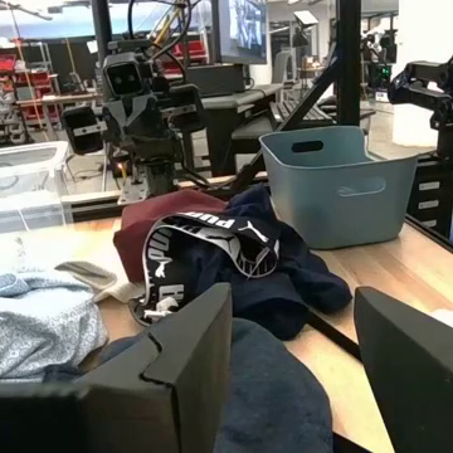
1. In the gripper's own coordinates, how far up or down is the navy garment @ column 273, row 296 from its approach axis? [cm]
down: 14.8cm
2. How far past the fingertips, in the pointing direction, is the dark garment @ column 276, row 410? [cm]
15.5cm
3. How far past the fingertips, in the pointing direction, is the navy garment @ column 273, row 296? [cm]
27.0cm
